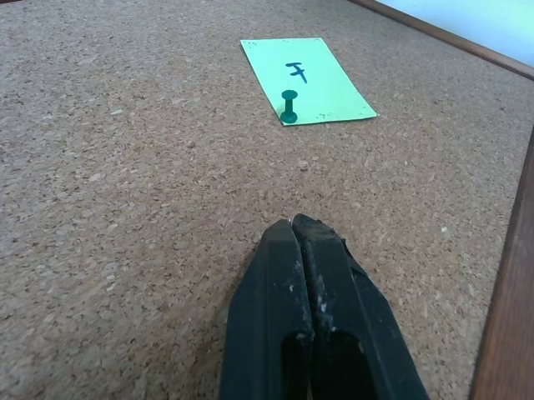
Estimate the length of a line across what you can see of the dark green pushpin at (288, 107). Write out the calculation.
True size ≈ 1.4 cm
Edge pixels: (288, 90), (288, 123)
Size in the image = 123 - 90 = 33 px
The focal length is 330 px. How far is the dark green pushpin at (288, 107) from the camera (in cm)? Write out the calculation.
Depth = focal length × true size / size in the image = 330 × 1.4 / 33 = 14.0 cm
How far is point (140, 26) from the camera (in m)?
0.177
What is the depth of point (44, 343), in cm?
7.6
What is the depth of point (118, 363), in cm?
7.6
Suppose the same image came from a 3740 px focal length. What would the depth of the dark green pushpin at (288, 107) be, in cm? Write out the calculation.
Depth = focal length × true size / size in the image = 3740 × 1.4 / 33 = 158.7 cm
